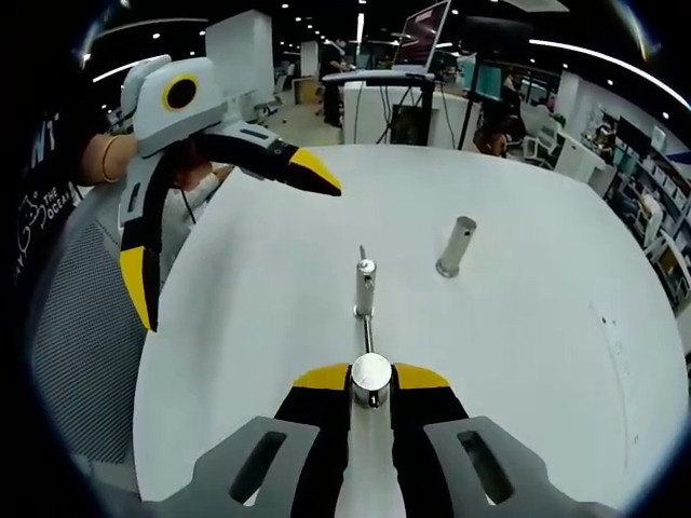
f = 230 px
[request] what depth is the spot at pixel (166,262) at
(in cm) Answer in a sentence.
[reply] The depth of the spot at pixel (166,262) is 23.9 cm.
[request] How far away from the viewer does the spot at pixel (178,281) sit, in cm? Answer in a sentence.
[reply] In camera coordinates, the spot at pixel (178,281) has a depth of 21.5 cm.
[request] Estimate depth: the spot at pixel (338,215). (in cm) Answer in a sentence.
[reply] The z-distance from the camera to the spot at pixel (338,215) is 29.0 cm.
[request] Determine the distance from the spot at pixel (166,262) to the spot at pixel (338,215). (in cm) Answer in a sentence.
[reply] distance from the spot at pixel (166,262) to the spot at pixel (338,215) is roughly 25.9 cm
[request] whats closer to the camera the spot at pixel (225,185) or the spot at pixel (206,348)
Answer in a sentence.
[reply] Of the spot at pixel (225,185) and the spot at pixel (206,348), the one in front from the camera's view is the spot at pixel (206,348).
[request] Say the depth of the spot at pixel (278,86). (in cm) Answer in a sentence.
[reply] The depth of the spot at pixel (278,86) is 305.4 cm.
